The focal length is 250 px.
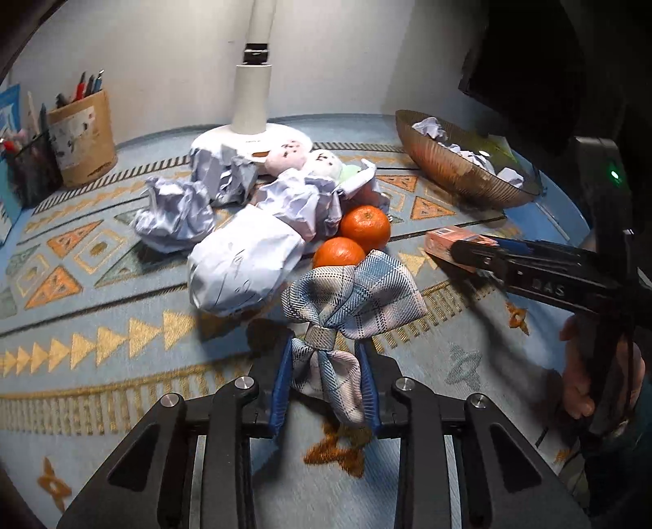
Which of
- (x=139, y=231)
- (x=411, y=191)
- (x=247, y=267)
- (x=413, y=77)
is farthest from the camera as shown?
(x=413, y=77)

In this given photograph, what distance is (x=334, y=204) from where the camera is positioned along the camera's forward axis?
0.597 ft

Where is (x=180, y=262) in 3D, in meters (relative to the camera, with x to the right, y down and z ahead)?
(-0.104, -0.006, 0.162)

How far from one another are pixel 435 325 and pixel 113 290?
23.7 cm

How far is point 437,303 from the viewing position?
0.595 feet

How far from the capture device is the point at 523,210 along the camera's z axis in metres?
0.387

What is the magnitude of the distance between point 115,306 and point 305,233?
0.477 feet

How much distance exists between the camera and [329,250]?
14.7cm

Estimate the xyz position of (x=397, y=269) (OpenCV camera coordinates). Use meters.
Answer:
(0.032, -0.001, 0.104)

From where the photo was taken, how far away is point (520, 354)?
0.526 feet

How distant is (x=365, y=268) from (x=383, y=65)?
1.484 feet

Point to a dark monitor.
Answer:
(530, 61)

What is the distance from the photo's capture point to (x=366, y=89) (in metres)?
0.370

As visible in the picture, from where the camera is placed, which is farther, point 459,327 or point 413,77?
point 413,77

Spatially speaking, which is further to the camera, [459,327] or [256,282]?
[459,327]

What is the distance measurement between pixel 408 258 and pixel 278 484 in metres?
0.193

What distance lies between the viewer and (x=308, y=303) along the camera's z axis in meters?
0.112

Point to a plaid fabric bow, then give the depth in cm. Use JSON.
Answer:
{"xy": [351, 305], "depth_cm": 10.7}

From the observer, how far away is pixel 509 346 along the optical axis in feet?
0.540
